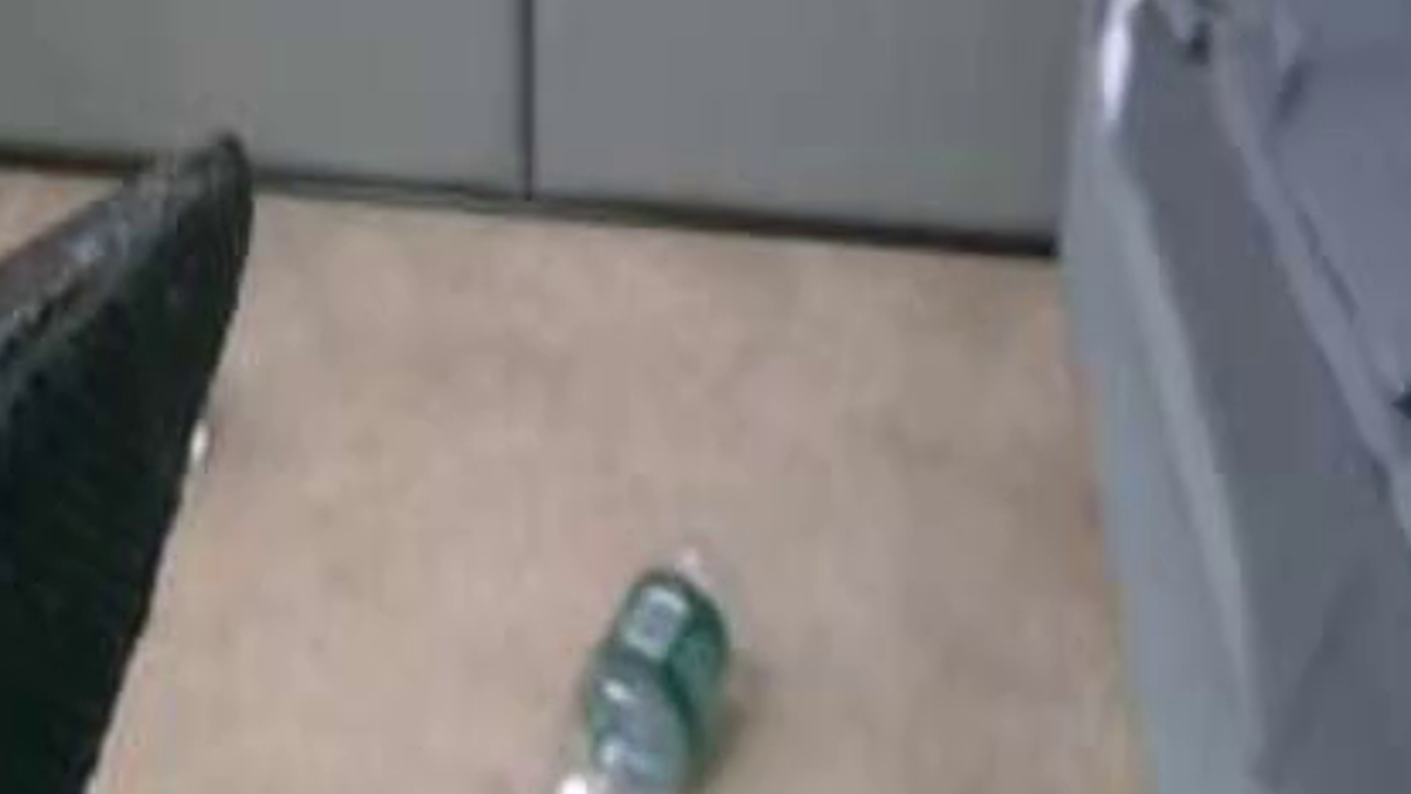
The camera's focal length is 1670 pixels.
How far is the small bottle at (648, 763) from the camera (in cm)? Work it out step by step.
Actual span ≈ 6.1 cm
Edges: (576, 734), (696, 783)
Span in the image = √((696 - 576)² + (783 - 734)²) = 130 px
Depth = focal length × actual span / span in the image = 1670 × 6.1 / 130 = 78.4 cm
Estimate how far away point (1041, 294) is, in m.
1.21
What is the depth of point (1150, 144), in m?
0.74
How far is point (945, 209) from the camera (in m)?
1.25
